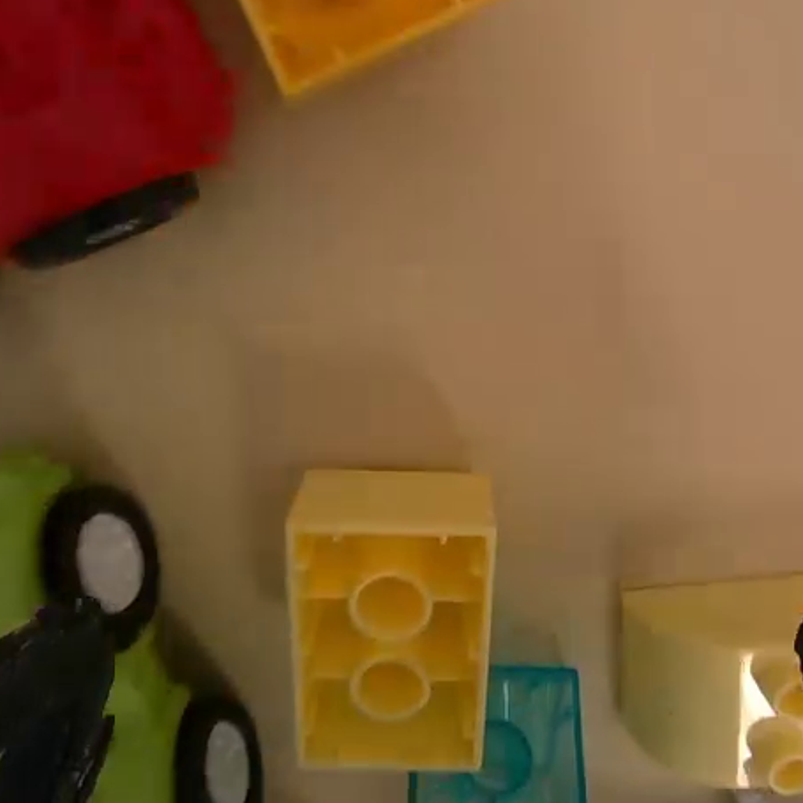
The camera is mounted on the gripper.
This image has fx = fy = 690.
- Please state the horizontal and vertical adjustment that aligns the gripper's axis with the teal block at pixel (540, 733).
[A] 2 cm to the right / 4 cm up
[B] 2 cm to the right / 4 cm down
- [B]
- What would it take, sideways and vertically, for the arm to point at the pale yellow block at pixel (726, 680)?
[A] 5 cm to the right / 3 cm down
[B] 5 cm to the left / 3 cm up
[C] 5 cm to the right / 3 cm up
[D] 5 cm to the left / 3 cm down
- [A]
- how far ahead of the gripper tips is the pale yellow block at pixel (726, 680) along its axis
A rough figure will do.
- 2 cm.
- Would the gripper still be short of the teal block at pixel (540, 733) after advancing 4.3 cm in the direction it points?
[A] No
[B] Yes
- [A]
